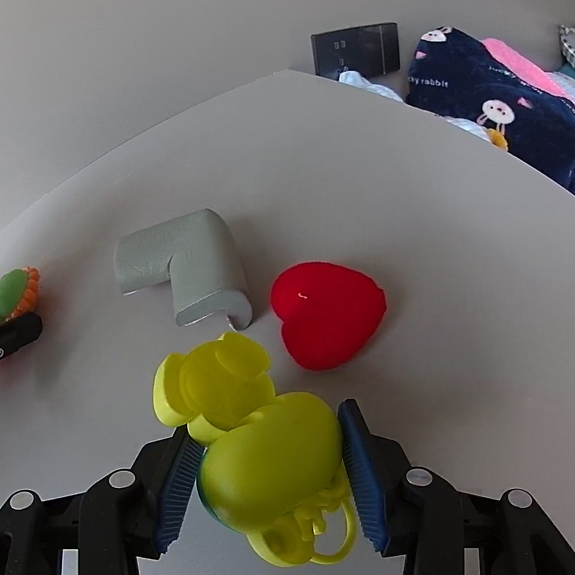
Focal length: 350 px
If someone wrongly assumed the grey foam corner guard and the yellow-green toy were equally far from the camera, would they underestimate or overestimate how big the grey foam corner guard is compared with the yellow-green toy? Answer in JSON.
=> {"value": "underestimate"}
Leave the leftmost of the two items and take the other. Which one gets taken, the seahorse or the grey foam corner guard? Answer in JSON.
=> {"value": "the grey foam corner guard"}
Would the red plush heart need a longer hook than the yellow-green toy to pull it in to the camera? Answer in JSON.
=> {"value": "yes"}
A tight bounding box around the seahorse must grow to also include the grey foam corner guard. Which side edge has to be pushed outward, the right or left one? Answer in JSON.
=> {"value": "right"}
